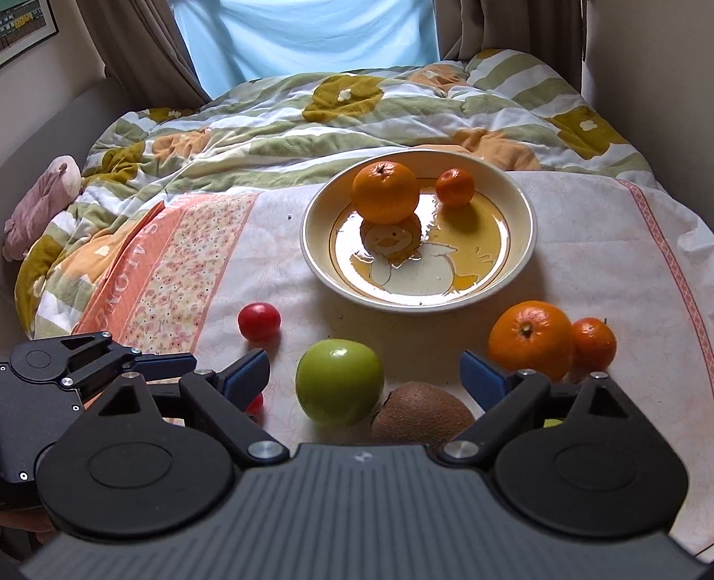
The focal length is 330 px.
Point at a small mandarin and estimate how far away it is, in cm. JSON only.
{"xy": [454, 187], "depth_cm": 28.9}
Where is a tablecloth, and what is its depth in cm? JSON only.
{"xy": [603, 249], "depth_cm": 25.5}
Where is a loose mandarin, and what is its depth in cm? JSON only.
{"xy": [594, 337], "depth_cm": 17.5}
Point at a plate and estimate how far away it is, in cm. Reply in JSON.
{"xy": [476, 260], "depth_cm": 26.6}
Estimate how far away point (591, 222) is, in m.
0.278
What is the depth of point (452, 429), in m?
0.162
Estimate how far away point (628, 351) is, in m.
0.191
